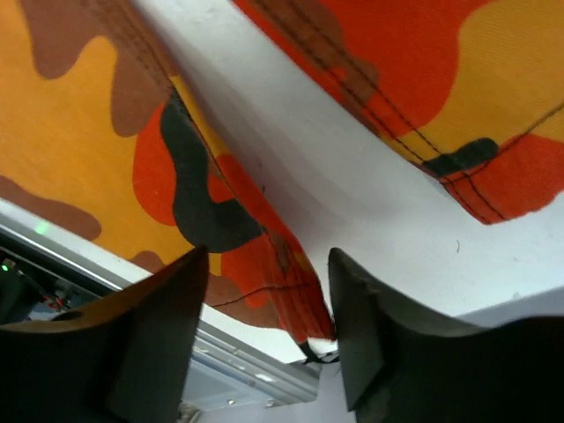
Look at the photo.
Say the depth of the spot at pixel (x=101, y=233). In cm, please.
17.8
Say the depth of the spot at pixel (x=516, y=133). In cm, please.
10.1
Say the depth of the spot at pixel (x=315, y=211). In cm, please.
16.2
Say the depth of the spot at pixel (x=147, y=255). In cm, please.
18.2
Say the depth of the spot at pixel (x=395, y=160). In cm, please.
13.3
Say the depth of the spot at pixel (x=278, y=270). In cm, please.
15.4
